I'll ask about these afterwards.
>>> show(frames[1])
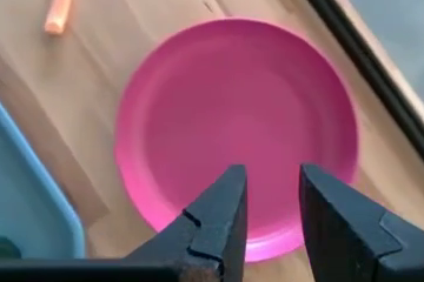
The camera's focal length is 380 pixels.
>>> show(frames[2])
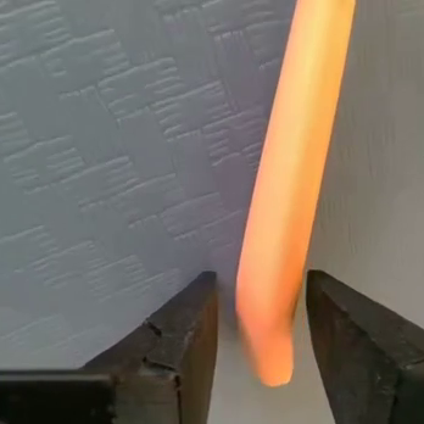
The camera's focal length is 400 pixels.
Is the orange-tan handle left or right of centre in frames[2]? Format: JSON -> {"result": "right"}
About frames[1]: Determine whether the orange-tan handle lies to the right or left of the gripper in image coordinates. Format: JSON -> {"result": "left"}
